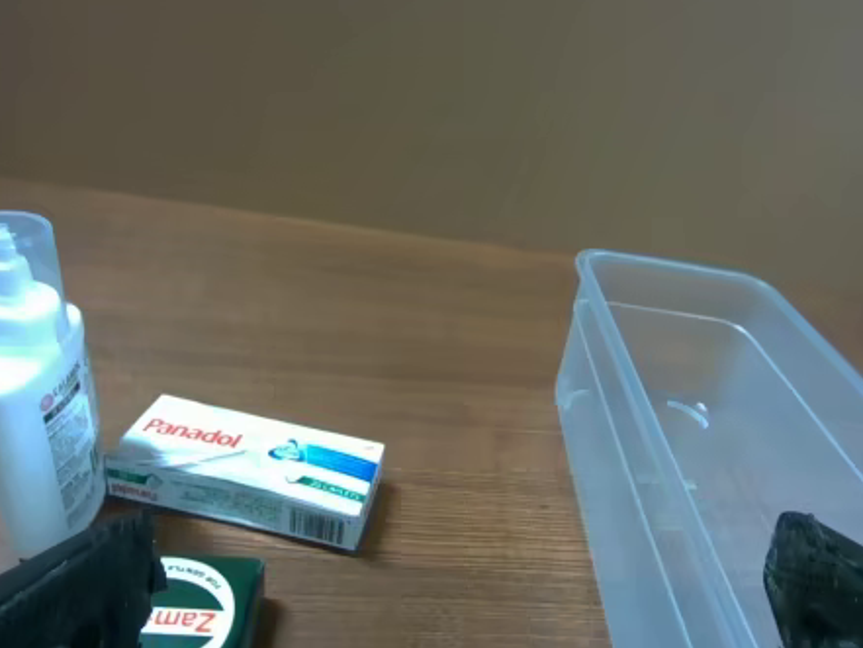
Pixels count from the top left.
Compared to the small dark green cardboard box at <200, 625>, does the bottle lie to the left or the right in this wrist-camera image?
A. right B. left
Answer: B
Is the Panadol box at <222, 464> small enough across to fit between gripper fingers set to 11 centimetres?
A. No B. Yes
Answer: B
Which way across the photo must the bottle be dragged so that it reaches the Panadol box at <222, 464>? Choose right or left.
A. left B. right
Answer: B
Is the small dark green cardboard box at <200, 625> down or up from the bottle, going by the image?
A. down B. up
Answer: A
